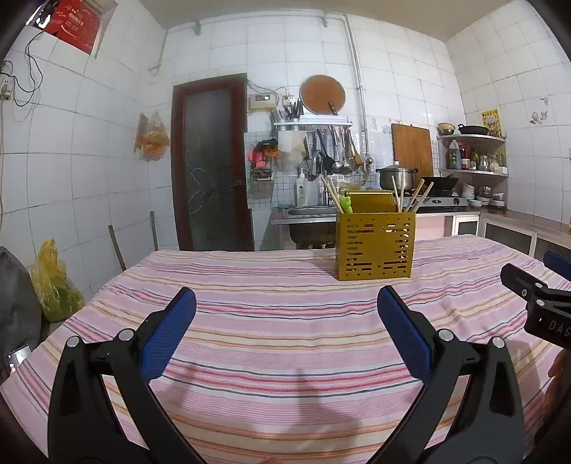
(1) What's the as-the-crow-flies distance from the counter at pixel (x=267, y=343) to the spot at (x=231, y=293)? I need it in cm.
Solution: 14.4 cm.
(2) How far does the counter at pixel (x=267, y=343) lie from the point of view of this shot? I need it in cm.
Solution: 24.0 cm.
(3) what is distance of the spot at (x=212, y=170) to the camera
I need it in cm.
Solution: 165.4 cm.
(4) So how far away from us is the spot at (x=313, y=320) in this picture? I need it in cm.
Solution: 28.5 cm.
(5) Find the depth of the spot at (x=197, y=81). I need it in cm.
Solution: 147.4 cm.
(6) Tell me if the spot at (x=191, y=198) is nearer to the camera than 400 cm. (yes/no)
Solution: Yes.
